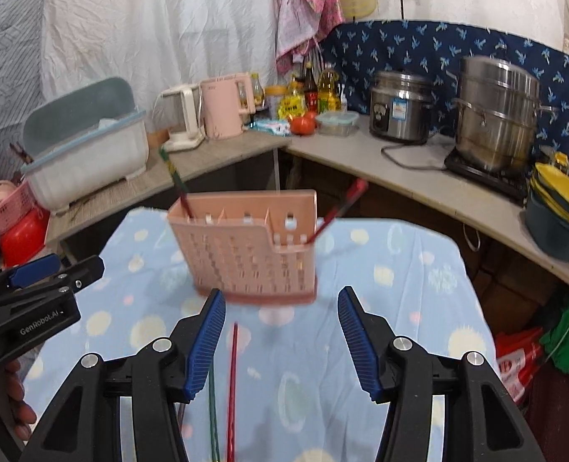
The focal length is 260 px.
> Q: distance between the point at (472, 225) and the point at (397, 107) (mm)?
Measured in 3D, the distance from the point at (472, 225) to the point at (397, 107) is 506 millimeters.
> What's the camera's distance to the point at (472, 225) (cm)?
The distance between the lens and the point at (472, 225) is 46.4 centimeters.
